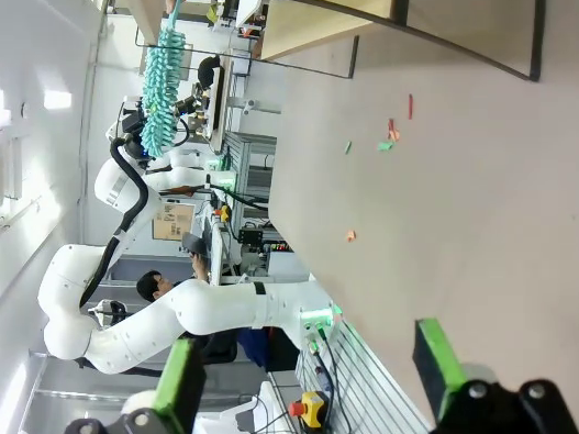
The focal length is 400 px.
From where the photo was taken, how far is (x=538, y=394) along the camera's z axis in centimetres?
8.2

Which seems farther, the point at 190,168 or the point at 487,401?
the point at 190,168

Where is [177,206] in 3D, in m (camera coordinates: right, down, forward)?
(-0.783, -0.077, 2.732)

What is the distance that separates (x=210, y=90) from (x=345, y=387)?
1.725 m

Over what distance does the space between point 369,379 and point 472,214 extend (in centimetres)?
48.8

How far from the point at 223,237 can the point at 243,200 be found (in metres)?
0.281

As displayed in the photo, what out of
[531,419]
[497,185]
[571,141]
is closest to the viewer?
[531,419]

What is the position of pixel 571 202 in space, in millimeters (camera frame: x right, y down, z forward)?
(223, -12, 262)

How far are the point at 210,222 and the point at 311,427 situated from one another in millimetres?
1615

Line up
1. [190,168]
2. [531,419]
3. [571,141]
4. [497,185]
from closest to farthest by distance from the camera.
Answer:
[531,419] → [571,141] → [497,185] → [190,168]

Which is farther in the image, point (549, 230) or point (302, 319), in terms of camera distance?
point (302, 319)

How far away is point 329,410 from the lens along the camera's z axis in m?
0.896

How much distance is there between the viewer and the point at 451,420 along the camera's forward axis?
91 millimetres

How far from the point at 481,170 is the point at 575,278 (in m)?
0.151

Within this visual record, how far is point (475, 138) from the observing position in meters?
0.377

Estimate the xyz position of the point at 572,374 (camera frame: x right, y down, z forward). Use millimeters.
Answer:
(217, 120, 235)

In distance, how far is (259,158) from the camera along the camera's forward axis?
7.377 feet

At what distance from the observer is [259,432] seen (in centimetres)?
99.8

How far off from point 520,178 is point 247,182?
1904 millimetres

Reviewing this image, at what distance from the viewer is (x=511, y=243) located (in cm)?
32.7

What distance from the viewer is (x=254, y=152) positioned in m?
2.206

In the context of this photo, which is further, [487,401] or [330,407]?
[330,407]

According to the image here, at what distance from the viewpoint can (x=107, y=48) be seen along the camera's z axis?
4.153 meters
